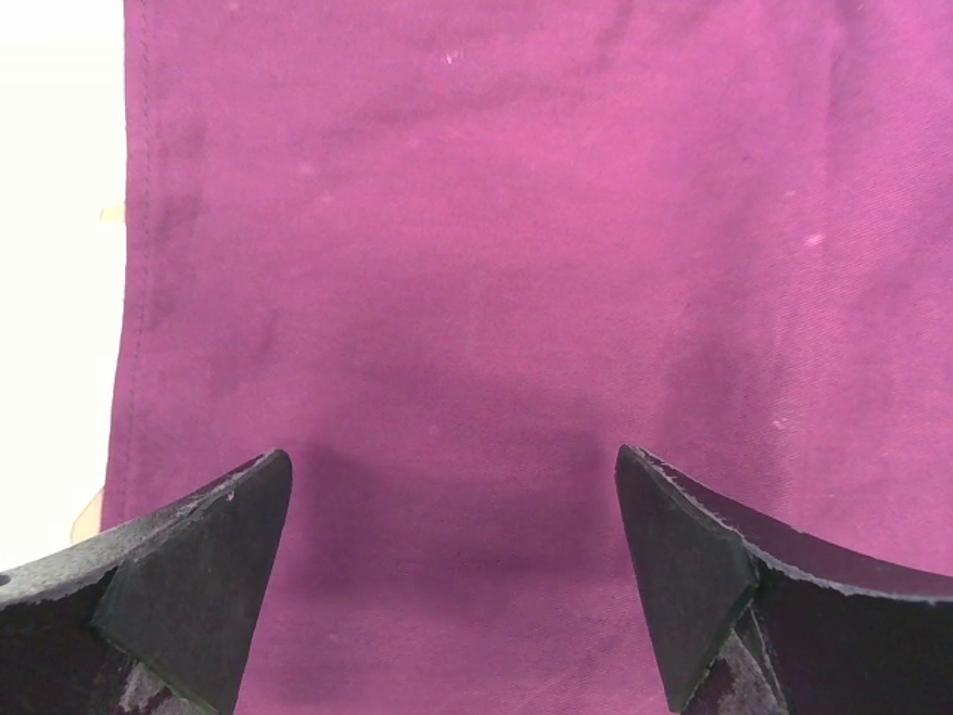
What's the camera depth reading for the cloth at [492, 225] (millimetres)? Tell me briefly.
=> Looks like 171 mm.
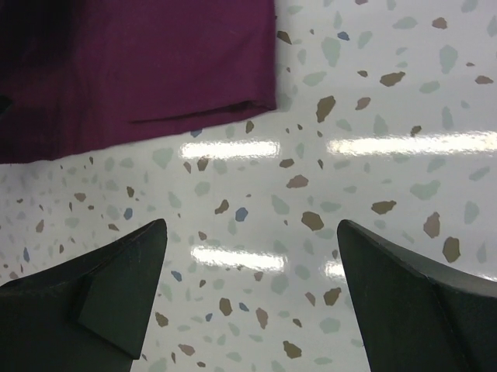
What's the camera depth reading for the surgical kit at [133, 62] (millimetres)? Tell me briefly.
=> Looks like 323 mm.
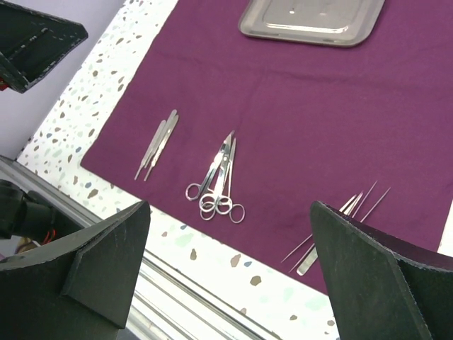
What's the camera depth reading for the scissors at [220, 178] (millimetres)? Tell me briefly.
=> Looks like 439 mm.
